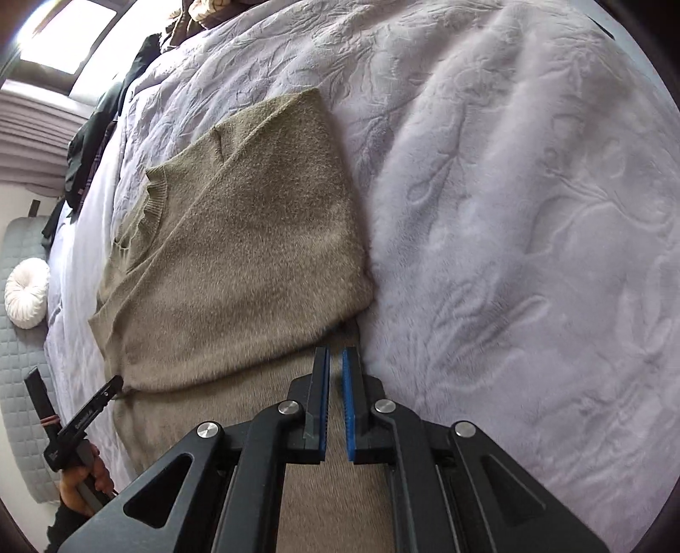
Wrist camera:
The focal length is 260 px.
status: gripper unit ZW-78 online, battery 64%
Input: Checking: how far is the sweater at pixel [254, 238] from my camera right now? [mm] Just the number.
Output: 162
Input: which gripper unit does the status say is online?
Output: The gripper unit online is ZW-78.
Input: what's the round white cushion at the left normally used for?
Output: It's normally used for resting or leaning on comfortably.
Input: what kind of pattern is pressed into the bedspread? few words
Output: embossed leafy, floral pattern
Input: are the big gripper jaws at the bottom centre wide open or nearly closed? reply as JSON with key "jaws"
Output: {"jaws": "nearly closed"}
